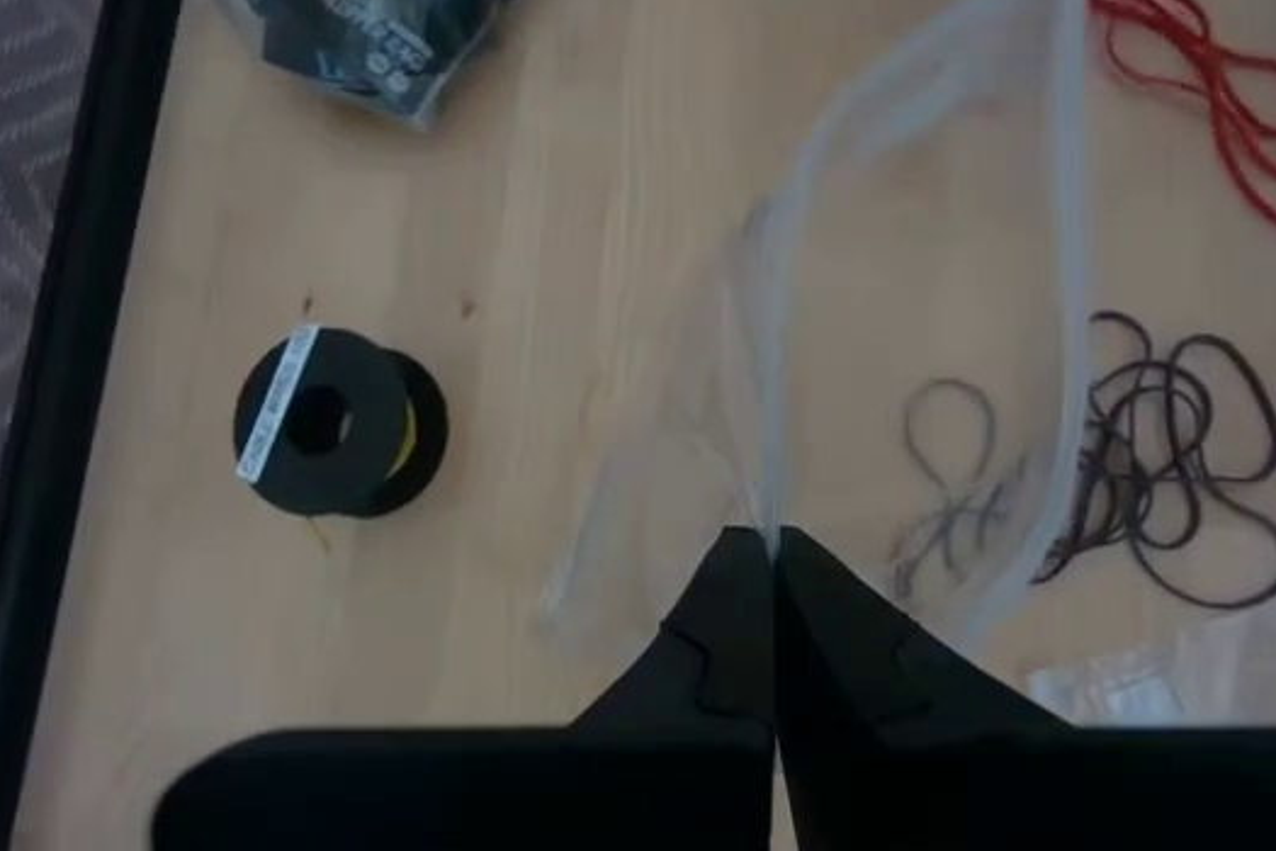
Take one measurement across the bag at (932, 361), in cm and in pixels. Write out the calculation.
Physical size ≈ 14.3 cm
Edge pixels: (721, 255), (1079, 435)
Size in the image = √((1079 - 721)² + (435 - 255)²) = 401 px
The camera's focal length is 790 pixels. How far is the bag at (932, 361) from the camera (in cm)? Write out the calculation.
Depth = focal length · physical size / size in the image = 790 · 14.3 / 401 = 28.2 cm
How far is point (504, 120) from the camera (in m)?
0.32
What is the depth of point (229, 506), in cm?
31.6
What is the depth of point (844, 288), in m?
0.29
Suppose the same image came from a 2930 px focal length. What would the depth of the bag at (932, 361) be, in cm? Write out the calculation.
Depth = focal length · physical size / size in the image = 2930 · 14.3 / 401 = 104.5 cm
